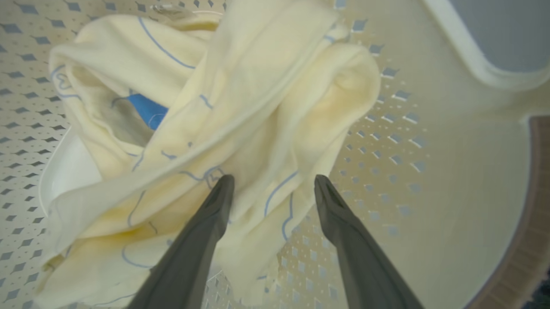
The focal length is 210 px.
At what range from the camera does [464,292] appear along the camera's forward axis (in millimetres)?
258

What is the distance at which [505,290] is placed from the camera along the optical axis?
240 mm

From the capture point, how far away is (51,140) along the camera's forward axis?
13.2 cm

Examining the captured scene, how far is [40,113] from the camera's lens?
112 mm

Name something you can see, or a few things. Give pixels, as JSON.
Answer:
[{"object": "basket", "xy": [429, 180]}, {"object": "clothes", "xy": [240, 107]}]

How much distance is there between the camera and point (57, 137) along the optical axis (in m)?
0.134

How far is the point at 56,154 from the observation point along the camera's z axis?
14.3cm
